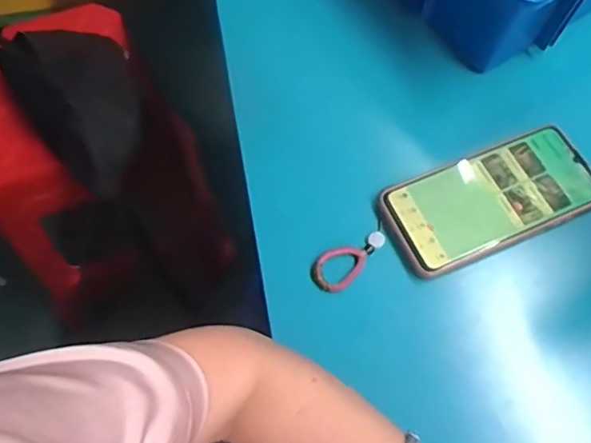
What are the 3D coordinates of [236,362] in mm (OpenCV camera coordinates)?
(-36, 86, 336)

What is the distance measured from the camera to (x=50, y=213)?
2.717 feet

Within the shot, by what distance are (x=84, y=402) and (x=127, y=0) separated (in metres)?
1.58

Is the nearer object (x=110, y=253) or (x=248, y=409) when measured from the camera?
(x=248, y=409)

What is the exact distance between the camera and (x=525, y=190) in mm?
448

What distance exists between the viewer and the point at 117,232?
80.6 centimetres

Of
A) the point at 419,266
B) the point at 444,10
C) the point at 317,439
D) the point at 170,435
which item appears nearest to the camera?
the point at 170,435

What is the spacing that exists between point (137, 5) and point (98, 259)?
1.04 metres

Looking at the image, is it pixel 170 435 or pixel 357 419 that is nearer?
pixel 170 435

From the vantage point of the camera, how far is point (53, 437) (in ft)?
0.75

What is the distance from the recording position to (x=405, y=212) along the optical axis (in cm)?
44.0

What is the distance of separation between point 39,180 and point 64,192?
0.04 meters

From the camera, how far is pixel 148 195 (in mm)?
779

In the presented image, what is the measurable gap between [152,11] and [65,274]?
1.00 meters

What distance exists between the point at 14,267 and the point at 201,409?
113.7 cm

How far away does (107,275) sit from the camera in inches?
32.71

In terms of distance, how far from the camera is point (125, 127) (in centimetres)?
73.6

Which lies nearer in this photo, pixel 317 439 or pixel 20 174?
pixel 317 439

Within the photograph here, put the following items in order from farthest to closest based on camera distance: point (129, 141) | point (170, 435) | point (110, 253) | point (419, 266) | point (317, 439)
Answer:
point (110, 253), point (129, 141), point (419, 266), point (317, 439), point (170, 435)

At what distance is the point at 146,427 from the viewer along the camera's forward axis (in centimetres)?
27.5

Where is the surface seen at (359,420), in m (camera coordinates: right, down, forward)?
(0.038, 0.119, 0.334)

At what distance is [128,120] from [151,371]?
0.51 metres

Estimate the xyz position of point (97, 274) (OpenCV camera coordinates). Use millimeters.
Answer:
(-298, 80, 832)
